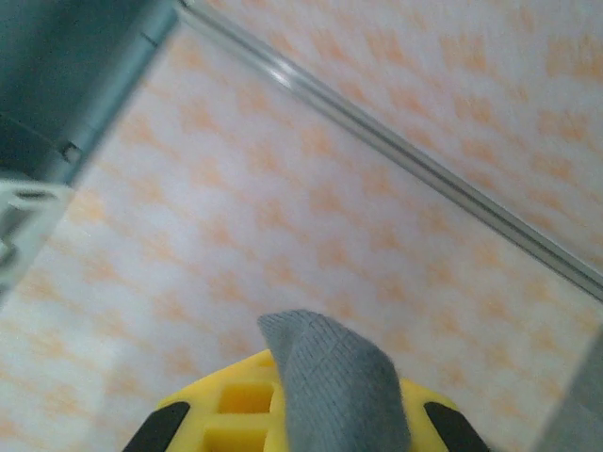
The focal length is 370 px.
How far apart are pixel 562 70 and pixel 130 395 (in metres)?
0.69

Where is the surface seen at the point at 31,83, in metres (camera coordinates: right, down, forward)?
(-1.993, -1.016, 2.655)

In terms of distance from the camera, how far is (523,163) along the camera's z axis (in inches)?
18.26

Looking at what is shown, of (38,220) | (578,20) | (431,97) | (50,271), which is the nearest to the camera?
(578,20)

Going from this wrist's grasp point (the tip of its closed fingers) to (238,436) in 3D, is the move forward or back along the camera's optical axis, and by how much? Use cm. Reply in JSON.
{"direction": "back", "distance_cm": 3.4}

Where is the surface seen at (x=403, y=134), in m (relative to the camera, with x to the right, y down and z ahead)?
(0.158, -0.142, 0.589)

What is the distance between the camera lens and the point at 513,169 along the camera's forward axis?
0.49 m

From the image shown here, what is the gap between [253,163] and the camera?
0.60 meters

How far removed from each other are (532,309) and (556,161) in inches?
14.85

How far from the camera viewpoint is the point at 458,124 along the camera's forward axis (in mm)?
470

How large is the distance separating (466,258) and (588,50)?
44.1cm

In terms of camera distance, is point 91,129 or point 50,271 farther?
point 91,129

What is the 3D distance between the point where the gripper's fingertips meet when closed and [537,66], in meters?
0.34

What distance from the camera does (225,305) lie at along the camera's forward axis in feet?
1.97

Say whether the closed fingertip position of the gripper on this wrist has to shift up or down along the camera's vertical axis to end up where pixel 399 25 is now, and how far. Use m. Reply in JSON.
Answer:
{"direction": "up", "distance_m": 0.231}

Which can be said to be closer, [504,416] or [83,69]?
[504,416]

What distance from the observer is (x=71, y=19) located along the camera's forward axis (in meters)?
2.67

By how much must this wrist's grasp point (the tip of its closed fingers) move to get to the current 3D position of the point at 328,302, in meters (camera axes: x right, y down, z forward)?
(0.039, 0.100, 0.532)

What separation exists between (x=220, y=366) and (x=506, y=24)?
0.59m

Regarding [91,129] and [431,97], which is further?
[91,129]

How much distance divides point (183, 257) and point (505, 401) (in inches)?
25.18

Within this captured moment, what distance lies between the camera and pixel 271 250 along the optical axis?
1.995 feet

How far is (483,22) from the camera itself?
0.990 ft

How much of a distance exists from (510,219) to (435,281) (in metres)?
0.17

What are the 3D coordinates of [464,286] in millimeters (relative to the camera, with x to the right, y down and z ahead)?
(288, 115, 661)

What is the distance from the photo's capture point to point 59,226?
0.56 m

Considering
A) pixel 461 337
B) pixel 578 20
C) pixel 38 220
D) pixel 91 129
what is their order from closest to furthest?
1. pixel 578 20
2. pixel 461 337
3. pixel 38 220
4. pixel 91 129
